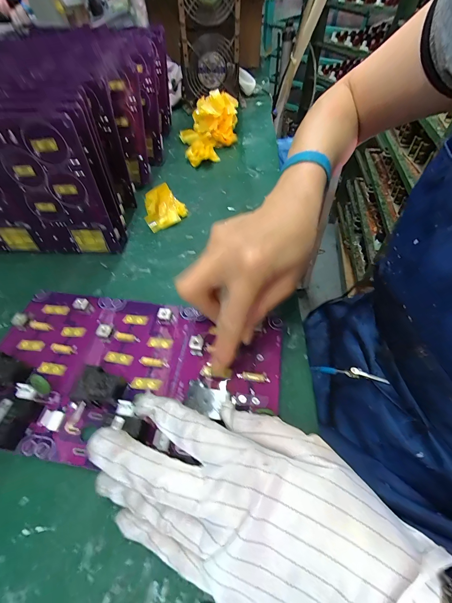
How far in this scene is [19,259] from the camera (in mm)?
311

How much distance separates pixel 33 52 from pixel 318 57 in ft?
4.20

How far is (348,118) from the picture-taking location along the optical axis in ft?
0.95

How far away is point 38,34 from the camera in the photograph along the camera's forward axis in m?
0.50

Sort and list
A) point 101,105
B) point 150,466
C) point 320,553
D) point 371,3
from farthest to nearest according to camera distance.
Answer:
point 371,3, point 101,105, point 150,466, point 320,553

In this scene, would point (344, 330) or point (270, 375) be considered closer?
point (270, 375)

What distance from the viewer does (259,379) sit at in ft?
0.68

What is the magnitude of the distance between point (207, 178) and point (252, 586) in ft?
1.43

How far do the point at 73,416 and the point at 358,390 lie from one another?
10.61 inches

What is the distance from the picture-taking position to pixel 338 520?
120mm

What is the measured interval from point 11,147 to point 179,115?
18.16 inches

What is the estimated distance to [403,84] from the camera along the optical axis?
0.26 metres

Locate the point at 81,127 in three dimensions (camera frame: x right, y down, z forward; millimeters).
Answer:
(-129, -155, 234)

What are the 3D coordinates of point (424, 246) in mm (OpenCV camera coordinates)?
(135, -38, 180)

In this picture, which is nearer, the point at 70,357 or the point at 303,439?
the point at 303,439

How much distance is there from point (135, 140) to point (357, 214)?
984 millimetres

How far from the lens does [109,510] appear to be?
0.17 meters

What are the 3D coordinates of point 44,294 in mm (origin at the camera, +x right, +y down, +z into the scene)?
(-185, -7, 269)

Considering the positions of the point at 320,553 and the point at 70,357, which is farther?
the point at 70,357

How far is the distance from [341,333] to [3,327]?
36.8 cm

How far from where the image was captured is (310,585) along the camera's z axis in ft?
0.38

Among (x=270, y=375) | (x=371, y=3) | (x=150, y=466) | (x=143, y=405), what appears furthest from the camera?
(x=371, y=3)

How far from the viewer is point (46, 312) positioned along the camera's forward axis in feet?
0.84
